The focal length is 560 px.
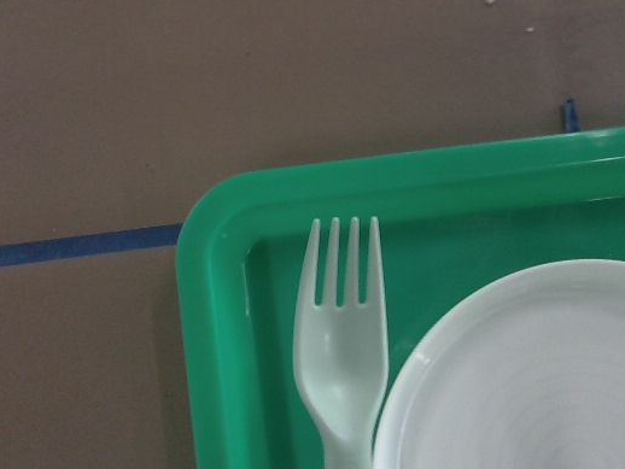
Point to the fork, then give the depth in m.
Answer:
[342, 343], 0.163 m

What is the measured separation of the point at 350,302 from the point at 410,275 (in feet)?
0.280

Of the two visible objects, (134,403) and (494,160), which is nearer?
(494,160)

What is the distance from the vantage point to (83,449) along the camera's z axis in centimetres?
24.7

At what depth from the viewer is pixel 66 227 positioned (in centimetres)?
25.8

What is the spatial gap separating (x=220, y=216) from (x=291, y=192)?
0.030m

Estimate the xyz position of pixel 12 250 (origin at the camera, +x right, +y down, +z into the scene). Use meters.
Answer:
(-0.138, 0.007, 0.257)

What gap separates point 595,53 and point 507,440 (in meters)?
0.182

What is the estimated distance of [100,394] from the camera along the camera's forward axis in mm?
249

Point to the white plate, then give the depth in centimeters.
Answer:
[538,404], 23.8 centimeters

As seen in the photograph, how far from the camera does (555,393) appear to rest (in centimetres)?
23.9

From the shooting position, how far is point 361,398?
0.150 m

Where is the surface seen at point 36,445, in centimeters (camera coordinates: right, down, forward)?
(-12.3, 9.4, 24.7)

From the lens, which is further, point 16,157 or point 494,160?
point 16,157

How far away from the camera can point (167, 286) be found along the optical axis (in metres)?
0.254

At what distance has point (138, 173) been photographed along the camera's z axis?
261 mm

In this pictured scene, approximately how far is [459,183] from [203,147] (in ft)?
0.384

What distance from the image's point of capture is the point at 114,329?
253 millimetres
